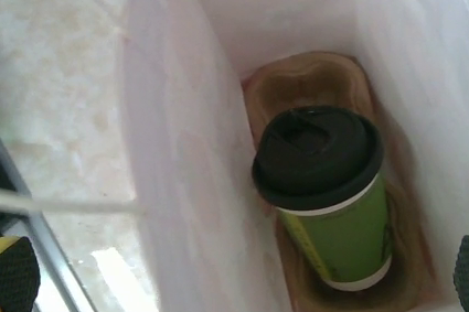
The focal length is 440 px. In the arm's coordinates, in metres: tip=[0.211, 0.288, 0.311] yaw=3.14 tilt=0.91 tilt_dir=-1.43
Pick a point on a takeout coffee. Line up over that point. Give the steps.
Takeout coffee: at (324, 195)
Where the gripper would land: (308, 290)
Error right in the image ~ 0.018 m
Error up in the image ~ 0.050 m
Image right, in the arm's axes = (cos(yaw), sin(yaw)) = (cos(3.14), sin(3.14)) = (-1.000, 0.002)
Image up, in the arm's axes = (-sin(yaw), cos(yaw)) = (-0.002, -1.000)
Move = error right * image right + error up * image up = 0.018 * (-1.000, 0.002) + 0.050 * (-0.002, -1.000) = (-0.018, -0.050) m
Target = tip + move = (0.211, 0.288) + (-0.018, -0.050) = (0.193, 0.238) m
Distance to move = sqrt((-0.018)**2 + (-0.050)**2) = 0.053 m
Lined up to begin with (within 0.02 m)? 0.053 >= 0.02, so no
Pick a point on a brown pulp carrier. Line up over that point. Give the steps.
Brown pulp carrier: at (317, 74)
Where the gripper would land: (308, 290)
Error right in the image ~ 0.021 m
Error up in the image ~ 0.176 m
Image right, in the arm's axes = (cos(yaw), sin(yaw)) = (cos(3.14), sin(3.14)) = (-1.000, 0.002)
Image up, in the arm's axes = (-sin(yaw), cos(yaw)) = (-0.002, -1.000)
Move = error right * image right + error up * image up = 0.021 * (-1.000, 0.002) + 0.176 * (-0.002, -1.000) = (-0.021, -0.176) m
Target = tip + move = (0.211, 0.288) + (-0.021, -0.176) = (0.190, 0.112) m
Distance to move = sqrt((-0.021)**2 + (-0.176)**2) = 0.177 m
Lined up to begin with (within 0.02 m)? 0.177 >= 0.02, so no
